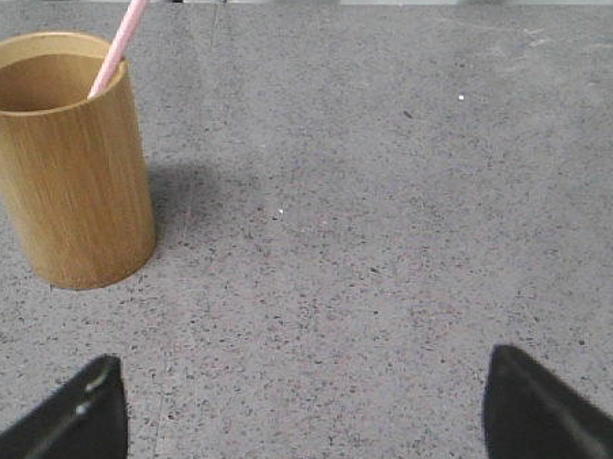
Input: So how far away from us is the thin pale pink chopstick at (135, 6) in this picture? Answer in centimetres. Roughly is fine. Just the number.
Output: 33
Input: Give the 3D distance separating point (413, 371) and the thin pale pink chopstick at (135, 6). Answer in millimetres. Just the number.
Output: 241
